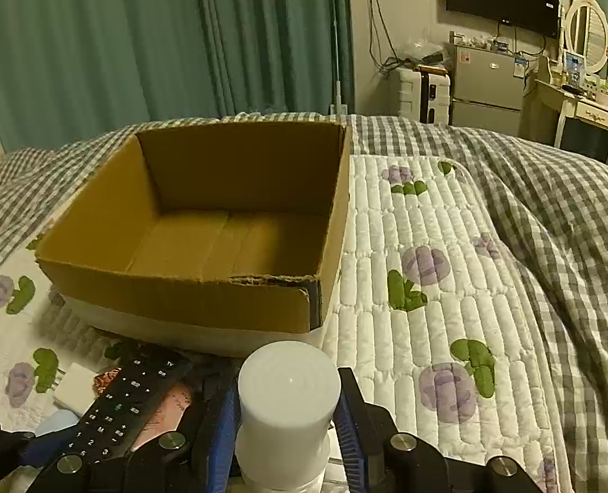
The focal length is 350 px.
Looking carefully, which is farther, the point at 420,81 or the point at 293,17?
the point at 293,17

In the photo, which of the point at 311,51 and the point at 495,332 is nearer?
the point at 495,332

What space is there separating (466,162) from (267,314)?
1.205 feet

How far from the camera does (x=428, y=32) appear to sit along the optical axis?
5.480 feet

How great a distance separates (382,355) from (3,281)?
1.293 feet

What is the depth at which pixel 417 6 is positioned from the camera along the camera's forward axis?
1593 mm

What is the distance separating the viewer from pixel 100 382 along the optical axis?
0.702 feet

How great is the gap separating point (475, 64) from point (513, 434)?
178.4 centimetres

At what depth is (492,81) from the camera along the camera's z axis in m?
1.446

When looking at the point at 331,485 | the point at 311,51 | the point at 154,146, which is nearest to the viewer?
the point at 331,485

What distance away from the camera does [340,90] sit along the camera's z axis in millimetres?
2064

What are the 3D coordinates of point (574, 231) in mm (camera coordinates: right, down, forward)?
(271, -25, 269)

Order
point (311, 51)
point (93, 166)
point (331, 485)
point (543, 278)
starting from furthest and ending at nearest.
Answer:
point (311, 51), point (93, 166), point (543, 278), point (331, 485)

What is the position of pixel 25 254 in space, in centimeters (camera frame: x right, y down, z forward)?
(-32.8, -0.2, 31.2)

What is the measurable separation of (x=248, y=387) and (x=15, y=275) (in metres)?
0.355

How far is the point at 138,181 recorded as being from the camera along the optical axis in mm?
340

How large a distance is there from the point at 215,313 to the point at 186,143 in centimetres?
20.9

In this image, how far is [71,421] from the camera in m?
0.190

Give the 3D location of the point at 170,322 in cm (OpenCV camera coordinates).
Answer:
(-8.9, 4.9, 21.5)

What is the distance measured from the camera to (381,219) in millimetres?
366

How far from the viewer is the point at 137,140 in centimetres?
32.7

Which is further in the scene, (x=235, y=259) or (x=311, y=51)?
(x=311, y=51)

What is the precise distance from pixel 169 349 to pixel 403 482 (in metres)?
0.221
